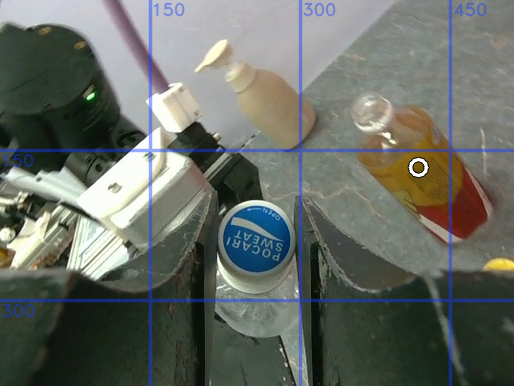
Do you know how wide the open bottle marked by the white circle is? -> roughly 6.3 cm
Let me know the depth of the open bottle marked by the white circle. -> Looks like 30.1 cm.
